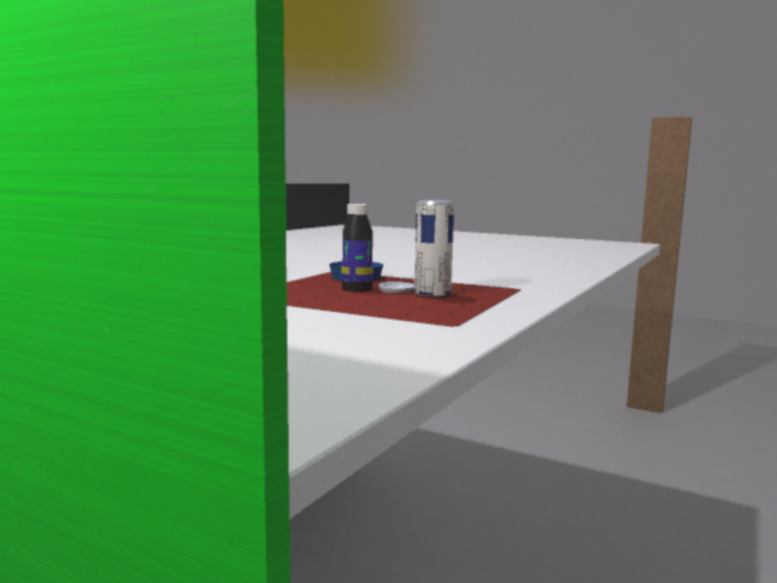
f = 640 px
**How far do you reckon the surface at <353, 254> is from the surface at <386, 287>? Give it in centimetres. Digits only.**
6.7

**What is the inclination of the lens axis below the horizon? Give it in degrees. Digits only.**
10

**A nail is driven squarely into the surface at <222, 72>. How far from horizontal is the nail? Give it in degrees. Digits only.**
0

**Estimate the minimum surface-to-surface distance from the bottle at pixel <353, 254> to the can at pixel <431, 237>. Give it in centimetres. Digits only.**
6.7

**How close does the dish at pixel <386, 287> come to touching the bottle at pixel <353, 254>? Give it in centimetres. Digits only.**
1.1

